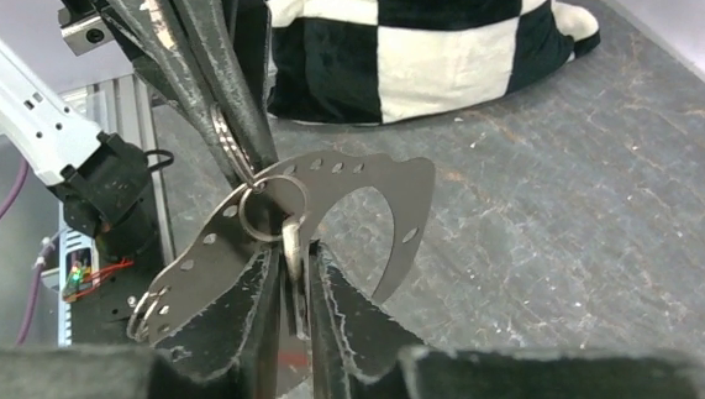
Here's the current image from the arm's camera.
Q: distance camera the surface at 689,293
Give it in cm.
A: 54.3cm.
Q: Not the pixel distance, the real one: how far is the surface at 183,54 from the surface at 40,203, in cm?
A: 60.9cm.
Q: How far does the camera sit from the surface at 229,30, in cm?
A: 14.0cm.
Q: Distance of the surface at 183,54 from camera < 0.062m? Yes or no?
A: No.
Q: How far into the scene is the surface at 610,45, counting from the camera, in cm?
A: 78.0cm.
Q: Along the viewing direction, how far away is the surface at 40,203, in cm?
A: 62.6cm.
